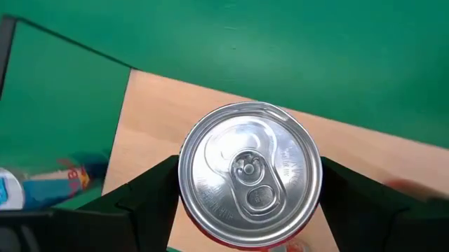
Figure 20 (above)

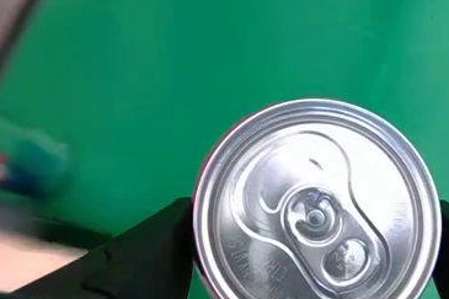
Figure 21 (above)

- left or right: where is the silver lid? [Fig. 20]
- Left.
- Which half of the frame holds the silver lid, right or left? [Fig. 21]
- Right.
